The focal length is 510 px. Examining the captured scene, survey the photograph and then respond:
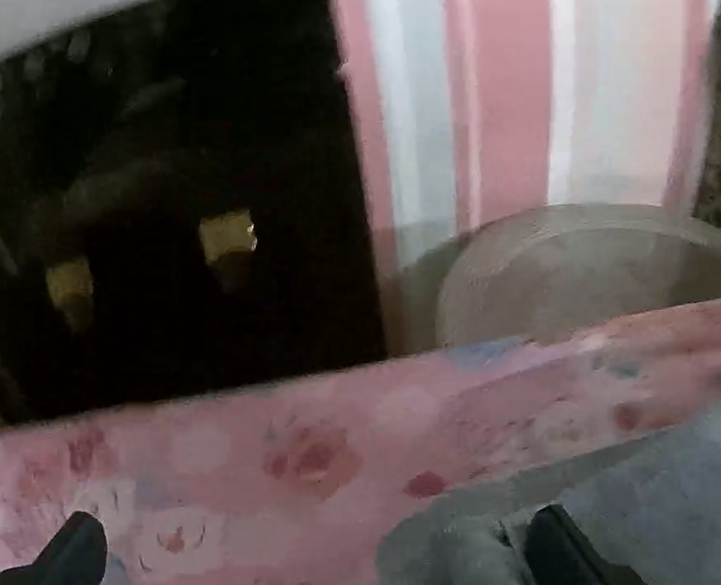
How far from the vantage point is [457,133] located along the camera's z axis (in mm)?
654

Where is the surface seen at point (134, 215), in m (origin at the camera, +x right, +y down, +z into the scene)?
(-0.159, -0.059, 0.339)

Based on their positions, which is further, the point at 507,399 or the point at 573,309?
the point at 573,309

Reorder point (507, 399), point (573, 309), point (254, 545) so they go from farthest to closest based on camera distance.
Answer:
point (573, 309) → point (507, 399) → point (254, 545)

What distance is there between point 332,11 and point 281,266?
19.9 cm

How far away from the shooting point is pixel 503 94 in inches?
24.72

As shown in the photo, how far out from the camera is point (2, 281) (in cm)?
32.1

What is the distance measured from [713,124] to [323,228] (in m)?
0.740

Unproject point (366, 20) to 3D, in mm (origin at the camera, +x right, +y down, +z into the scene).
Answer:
(14, -326, 547)

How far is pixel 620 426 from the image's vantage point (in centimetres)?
18.2

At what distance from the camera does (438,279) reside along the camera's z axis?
31.15 inches

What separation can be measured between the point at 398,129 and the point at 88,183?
433 millimetres

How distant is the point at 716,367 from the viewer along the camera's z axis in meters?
0.198

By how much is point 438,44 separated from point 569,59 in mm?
189

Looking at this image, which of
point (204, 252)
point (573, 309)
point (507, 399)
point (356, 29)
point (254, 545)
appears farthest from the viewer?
point (573, 309)

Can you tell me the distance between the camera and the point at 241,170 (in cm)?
32.9

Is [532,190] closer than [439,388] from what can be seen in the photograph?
No

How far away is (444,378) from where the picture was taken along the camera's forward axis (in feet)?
0.701

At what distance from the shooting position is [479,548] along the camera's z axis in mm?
98

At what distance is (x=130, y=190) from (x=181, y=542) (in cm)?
24.0

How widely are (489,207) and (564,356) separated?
545mm

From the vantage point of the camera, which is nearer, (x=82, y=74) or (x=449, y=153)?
(x=82, y=74)

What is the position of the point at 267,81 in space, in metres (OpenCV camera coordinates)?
(-0.051, -0.126, 0.280)
